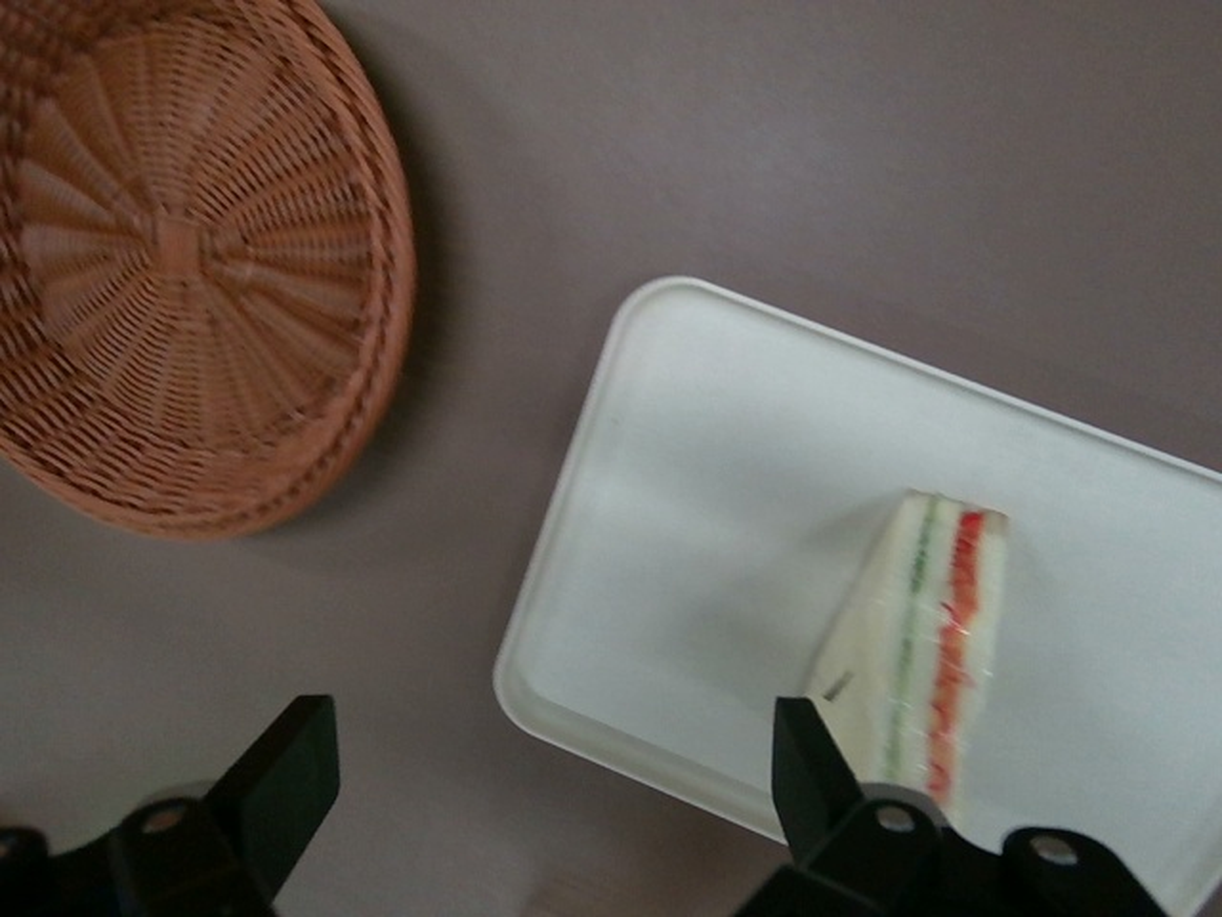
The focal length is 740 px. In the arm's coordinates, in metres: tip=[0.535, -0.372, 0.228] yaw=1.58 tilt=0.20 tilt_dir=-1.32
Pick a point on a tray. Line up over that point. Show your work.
Tray: pixel (749, 444)
Where the gripper would land: (676, 478)
Offset right in the picture: about 0.036 m
Offset up in the picture: about 0.020 m
Picture right, in the arm's axes = (cos(yaw), sin(yaw)) = (cos(1.58), sin(1.58)) = (-0.009, 1.000)
Picture up, in the arm's axes = (-sin(yaw), cos(yaw)) = (-1.000, -0.009)
Move = offset right * picture right + offset up * picture up = 0.036 * (-0.009, 1.000) + 0.020 * (-1.000, -0.009) = (-0.020, 0.036) m
New position = tip + move = (0.535, -0.372) + (-0.020, 0.036) = (0.515, -0.336) m
Distance to move = sqrt((-0.020)^2 + 0.036^2) = 0.041 m
Lined up before the move (within 0.02 m)? 0.041 >= 0.02, so no
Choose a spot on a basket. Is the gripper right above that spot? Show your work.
Basket: pixel (210, 262)
Where the gripper would land: (676, 478)
Offset right in the picture: about -0.242 m
Offset up in the picture: about 0.111 m
Picture right, in the arm's axes = (cos(yaw), sin(yaw)) = (cos(1.58), sin(1.58)) = (-0.009, 1.000)
Picture up, in the arm's axes = (-sin(yaw), cos(yaw)) = (-1.000, -0.009)
Move = offset right * picture right + offset up * picture up = -0.242 * (-0.009, 1.000) + 0.111 * (-1.000, -0.009) = (-0.109, -0.243) m
New position = tip + move = (0.535, -0.372) + (-0.109, -0.243) = (0.426, -0.615) m
Distance to move = sqrt((-0.109)^2 + (-0.243)^2) = 0.266 m
Lined up (within 0.02 m)? 0.266 >= 0.02, so no
